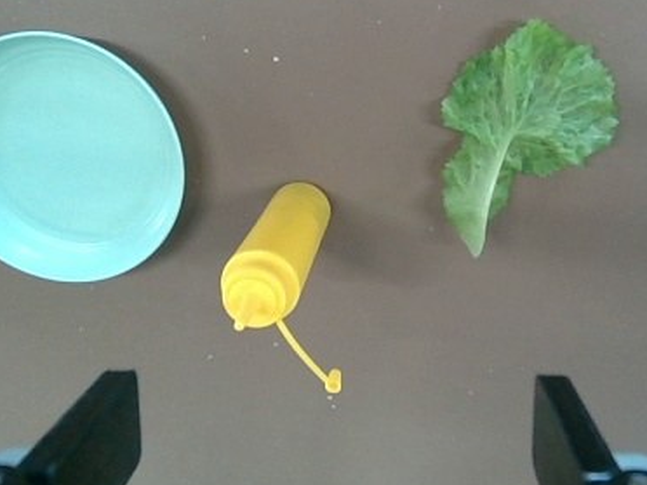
Relative to the jaws, the side-to-side position of the mint-green plate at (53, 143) is 24.6 centimeters to the left.
Distance from the claw tips to the yellow squeeze bottle is estimated at 23.1 centimeters.
Relative to the end effector, the green lettuce leaf falls on the right.
Along the gripper's pointing direction, the green lettuce leaf lies ahead of the fingertips by 32.2 centimeters.
Moving straight along its axis, the tool tip reaches the level of the mint-green plate after 36.5 centimeters.
